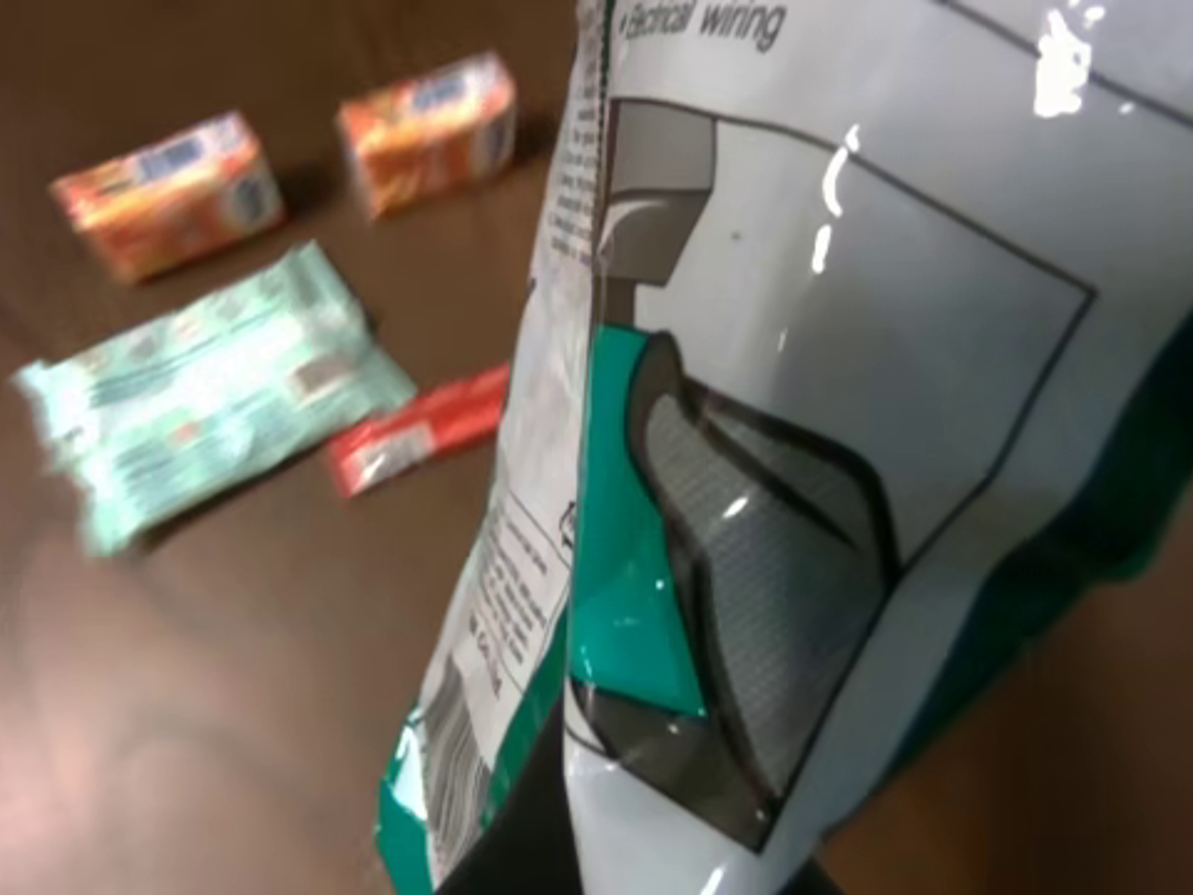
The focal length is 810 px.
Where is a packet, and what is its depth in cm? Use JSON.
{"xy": [195, 399], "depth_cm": 32.6}
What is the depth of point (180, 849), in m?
0.295
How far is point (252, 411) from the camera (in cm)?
33.0
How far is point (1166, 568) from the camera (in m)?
0.398
